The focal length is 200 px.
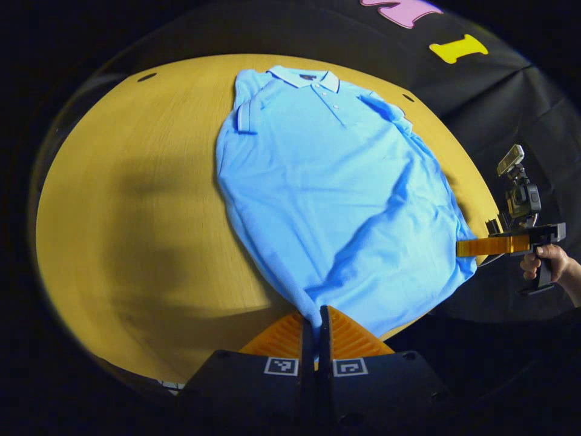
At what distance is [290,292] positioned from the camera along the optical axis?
128 millimetres

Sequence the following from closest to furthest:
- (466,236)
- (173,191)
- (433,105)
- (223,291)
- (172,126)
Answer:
(223,291) < (173,191) < (172,126) < (466,236) < (433,105)

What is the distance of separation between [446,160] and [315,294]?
467mm

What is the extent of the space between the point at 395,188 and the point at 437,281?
15.0 cm

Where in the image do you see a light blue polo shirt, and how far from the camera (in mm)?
(332, 194), 193 mm

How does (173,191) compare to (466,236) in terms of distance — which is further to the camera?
(466,236)

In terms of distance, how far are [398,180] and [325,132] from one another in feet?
0.41

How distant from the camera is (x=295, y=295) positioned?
0.13m

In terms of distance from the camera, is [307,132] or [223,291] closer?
[223,291]

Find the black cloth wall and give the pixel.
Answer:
(525,121)

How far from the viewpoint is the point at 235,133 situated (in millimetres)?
192

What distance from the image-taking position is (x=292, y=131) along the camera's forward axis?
222 mm

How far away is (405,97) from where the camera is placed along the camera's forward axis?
0.48 metres

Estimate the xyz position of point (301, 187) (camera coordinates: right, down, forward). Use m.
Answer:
(0.011, -0.034, 0.188)

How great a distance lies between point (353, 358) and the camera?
0.214 ft

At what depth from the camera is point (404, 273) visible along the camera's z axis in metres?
0.17

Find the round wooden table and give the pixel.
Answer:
(114, 211)

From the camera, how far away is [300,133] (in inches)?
8.80

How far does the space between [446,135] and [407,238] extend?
0.59 m

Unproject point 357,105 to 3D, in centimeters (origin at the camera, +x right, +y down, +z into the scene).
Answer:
(12.2, -25.8, 30.7)
